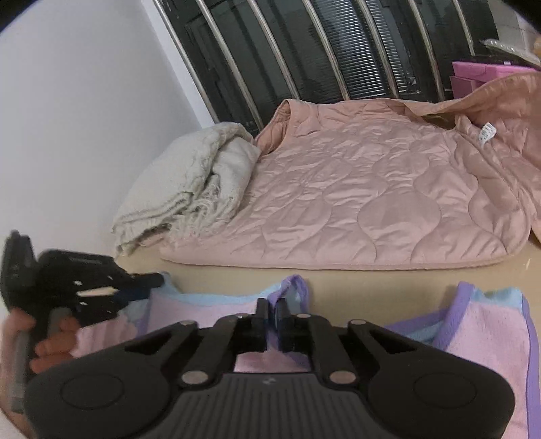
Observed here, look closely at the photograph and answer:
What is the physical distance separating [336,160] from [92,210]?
0.54 metres

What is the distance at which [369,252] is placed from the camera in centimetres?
21.1

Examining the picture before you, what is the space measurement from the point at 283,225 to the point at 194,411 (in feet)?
0.87

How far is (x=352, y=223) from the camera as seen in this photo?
25.3 cm

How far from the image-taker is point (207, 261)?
31.0cm

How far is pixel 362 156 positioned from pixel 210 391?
1.348ft

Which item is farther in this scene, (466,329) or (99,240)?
(99,240)

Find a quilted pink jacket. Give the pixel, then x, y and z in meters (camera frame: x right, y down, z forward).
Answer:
(372, 203), at (0.117, -0.047, 0.269)

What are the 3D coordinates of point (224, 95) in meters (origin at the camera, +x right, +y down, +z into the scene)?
(-0.148, -0.485, 0.708)

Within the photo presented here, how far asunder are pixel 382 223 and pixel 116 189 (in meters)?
0.60

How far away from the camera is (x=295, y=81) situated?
23.12 inches

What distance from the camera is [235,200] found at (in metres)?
0.36

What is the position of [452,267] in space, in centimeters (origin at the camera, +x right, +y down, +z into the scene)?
(14.6, 1.9, 16.2)

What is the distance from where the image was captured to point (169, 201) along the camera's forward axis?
0.39 meters

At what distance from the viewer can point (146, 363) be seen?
0.187 ft

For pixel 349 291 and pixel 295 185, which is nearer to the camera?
pixel 349 291

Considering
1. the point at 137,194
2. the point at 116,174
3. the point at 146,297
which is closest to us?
the point at 146,297

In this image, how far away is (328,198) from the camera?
311 mm
